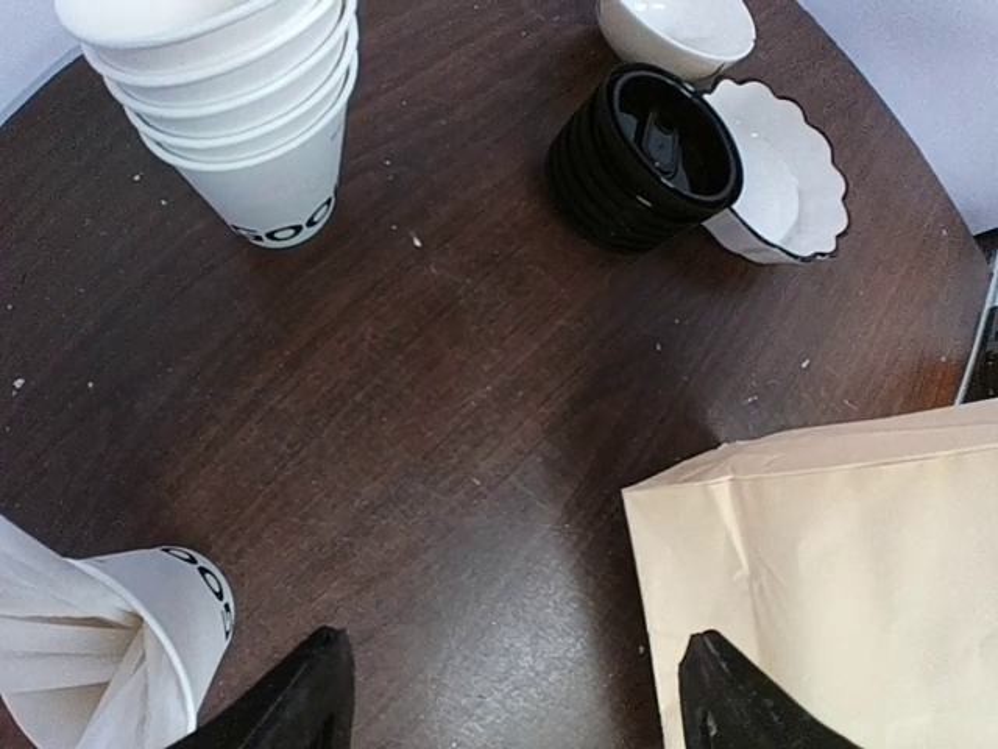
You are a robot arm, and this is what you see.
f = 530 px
For the jaws to reach the black round container @ (643, 163), they need to travel 56 mm to the right, 91 mm up and 177 mm forward.
Depth aside, aligning with the white bowl @ (691, 38) needs a move of 128 mm to the right and 195 mm up.
To grasp the paper bag @ (833, 546), the jaws have to slide right.
The white bowl @ (691, 38) lies ahead of the gripper tips, along the gripper axis, by 331 mm.
